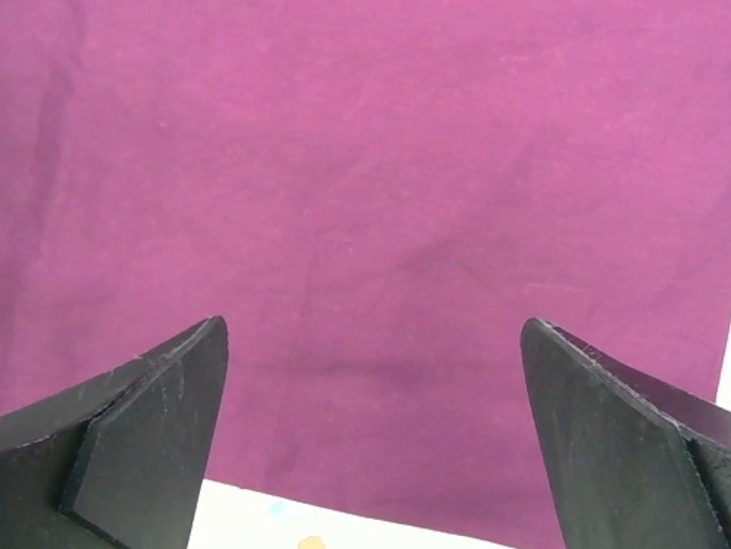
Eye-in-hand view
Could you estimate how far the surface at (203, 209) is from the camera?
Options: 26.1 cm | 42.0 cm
26.1 cm
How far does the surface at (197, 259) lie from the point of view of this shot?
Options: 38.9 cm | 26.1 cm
26.1 cm
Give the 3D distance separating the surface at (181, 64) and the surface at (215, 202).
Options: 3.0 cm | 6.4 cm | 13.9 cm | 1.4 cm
6.4 cm
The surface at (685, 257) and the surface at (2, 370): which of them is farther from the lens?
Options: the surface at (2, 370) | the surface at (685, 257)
the surface at (2, 370)
